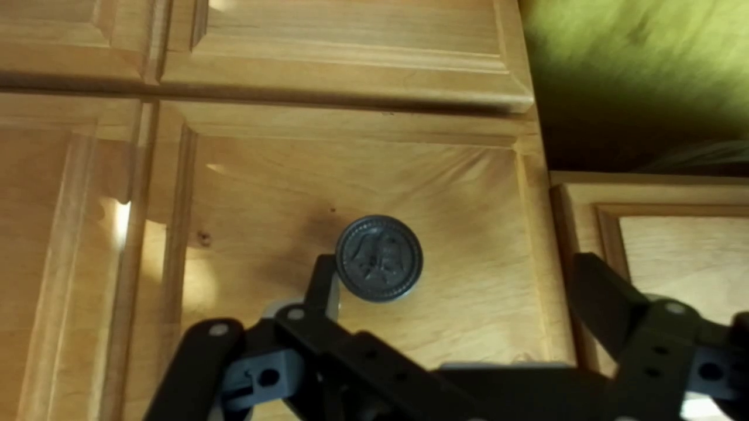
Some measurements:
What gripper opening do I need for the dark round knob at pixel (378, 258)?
I'd put it at 3.1 cm.
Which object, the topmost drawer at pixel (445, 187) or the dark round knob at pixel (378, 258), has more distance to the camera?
the topmost drawer
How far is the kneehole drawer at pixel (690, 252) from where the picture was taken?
It's 18.5 cm away.
